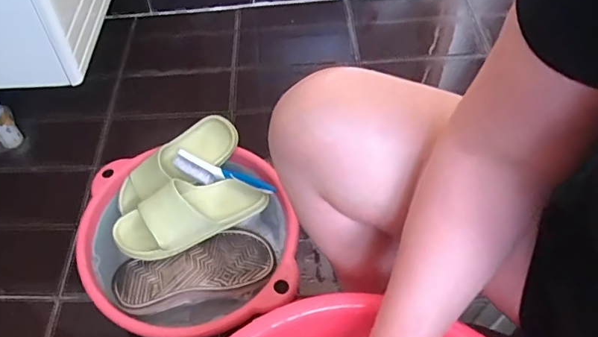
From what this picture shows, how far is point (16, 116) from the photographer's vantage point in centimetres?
99.0

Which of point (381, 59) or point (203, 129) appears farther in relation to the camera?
point (381, 59)

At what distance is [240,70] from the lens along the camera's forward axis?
3.880 ft

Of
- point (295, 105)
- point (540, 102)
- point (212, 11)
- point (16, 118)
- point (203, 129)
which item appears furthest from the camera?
point (212, 11)

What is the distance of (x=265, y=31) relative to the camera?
4.225 ft

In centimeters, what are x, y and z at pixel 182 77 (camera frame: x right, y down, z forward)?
(-29.8, -23.3, 115.6)

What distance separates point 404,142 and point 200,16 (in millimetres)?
1055

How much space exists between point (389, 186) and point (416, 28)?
3.053ft

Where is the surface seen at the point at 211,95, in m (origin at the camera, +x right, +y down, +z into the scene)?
(-0.233, -0.194, 1.210)

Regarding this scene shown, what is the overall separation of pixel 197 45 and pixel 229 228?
2.542ft

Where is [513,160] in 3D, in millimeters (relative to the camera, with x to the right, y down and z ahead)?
(146, -5, 353)

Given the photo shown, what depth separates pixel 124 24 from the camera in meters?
1.31

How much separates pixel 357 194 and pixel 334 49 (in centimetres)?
101.4

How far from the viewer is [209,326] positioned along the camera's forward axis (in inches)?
25.45

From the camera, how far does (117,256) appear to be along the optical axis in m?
0.74

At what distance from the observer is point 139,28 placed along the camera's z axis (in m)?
1.31

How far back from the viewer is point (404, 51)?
1.22m

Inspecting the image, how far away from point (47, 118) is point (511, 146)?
101.4 centimetres

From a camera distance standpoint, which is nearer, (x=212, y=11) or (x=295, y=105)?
(x=295, y=105)

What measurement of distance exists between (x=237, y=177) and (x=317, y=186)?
0.33 m

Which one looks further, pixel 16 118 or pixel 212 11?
pixel 212 11

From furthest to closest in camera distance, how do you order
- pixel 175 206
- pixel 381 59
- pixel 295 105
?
pixel 381 59 → pixel 175 206 → pixel 295 105

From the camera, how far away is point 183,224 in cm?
68.3
